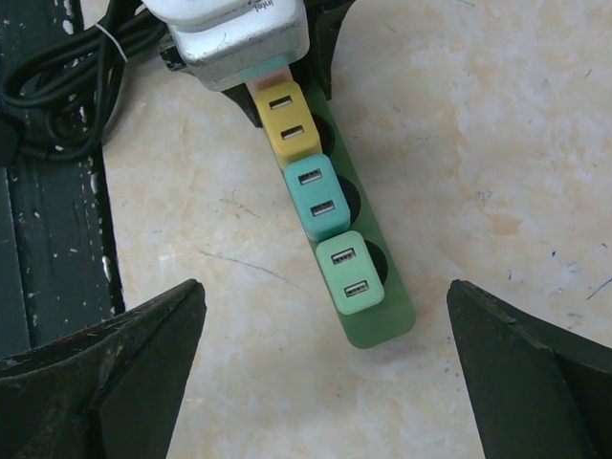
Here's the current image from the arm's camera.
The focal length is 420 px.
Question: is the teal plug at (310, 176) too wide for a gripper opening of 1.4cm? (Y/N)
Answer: Y

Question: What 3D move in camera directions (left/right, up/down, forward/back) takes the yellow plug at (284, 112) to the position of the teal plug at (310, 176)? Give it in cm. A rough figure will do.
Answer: 1cm to the right, then 3cm down, then 0cm back

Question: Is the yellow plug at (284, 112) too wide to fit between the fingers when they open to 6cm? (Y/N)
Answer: N

